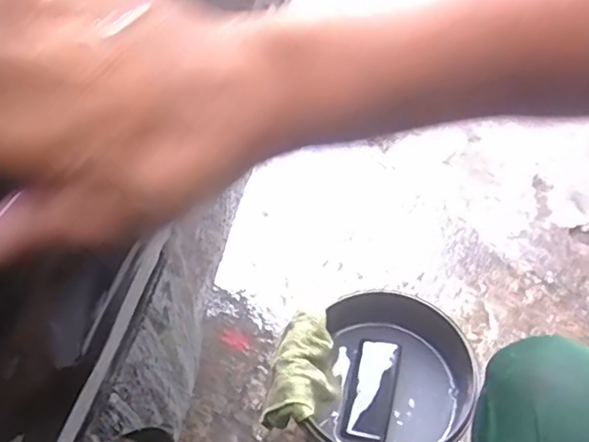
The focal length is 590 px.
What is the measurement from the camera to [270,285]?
41.66 inches

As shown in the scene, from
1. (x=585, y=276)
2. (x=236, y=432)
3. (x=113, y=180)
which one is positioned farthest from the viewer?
(x=585, y=276)

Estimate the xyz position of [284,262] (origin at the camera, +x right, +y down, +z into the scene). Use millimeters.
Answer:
(-20, 80, 1099)

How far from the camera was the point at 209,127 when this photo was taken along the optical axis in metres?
0.226

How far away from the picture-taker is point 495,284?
3.435 feet

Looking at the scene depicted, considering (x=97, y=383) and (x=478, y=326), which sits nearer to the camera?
(x=97, y=383)

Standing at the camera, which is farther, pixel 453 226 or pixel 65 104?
pixel 453 226

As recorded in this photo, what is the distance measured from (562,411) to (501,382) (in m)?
0.070

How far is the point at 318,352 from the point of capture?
2.406ft

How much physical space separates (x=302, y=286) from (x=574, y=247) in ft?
1.764

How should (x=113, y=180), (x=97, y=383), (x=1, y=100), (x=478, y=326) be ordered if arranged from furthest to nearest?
(x=478, y=326) > (x=97, y=383) > (x=113, y=180) > (x=1, y=100)

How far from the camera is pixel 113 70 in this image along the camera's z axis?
19.8 cm

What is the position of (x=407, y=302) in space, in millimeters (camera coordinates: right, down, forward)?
(146, 107, 761)

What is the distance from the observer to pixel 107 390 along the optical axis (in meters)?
0.353

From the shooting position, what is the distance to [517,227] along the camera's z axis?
3.869 feet

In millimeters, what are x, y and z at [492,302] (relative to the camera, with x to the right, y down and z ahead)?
(343, 143, 1027)

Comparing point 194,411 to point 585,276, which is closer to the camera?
point 194,411

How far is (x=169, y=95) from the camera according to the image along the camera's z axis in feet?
0.702

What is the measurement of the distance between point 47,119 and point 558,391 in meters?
0.522

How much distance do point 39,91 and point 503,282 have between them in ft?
3.241

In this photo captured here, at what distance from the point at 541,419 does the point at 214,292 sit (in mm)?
633

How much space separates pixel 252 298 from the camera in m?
1.046

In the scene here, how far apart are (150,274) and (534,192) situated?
1.034 meters
